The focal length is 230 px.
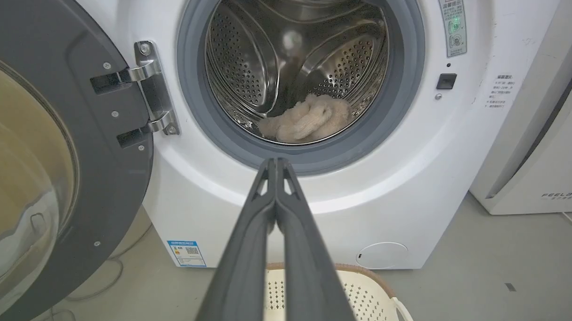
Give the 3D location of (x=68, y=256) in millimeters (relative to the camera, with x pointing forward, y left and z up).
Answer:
(296, 295, -131)

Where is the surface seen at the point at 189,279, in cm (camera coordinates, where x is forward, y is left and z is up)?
(59.0, 25.0, -30.6)

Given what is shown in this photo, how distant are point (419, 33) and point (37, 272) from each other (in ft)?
1.64

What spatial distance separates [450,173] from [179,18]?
1.549ft

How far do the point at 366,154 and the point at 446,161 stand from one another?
0.13 m

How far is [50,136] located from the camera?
0.22m

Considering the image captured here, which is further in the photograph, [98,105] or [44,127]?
[98,105]

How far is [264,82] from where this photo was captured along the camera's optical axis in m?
0.62

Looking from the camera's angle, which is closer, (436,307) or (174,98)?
(174,98)

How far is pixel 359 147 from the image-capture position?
38.3 cm

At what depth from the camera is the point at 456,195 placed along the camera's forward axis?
41.9cm

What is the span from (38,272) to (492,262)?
894 millimetres

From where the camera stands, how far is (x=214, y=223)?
0.47 m

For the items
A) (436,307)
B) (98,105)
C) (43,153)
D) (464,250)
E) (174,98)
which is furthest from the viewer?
(464,250)

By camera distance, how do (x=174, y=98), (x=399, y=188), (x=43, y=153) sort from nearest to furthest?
(x=43, y=153) → (x=174, y=98) → (x=399, y=188)

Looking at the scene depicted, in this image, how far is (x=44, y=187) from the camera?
19.2cm

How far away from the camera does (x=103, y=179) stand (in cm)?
29.3

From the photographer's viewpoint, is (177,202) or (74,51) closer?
(74,51)

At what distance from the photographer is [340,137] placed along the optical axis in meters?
0.44

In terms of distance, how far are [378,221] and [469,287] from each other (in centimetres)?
33.6

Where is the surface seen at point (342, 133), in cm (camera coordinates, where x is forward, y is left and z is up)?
(44.3, -10.6, 5.2)

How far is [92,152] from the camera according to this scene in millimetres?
272

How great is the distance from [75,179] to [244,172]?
237mm
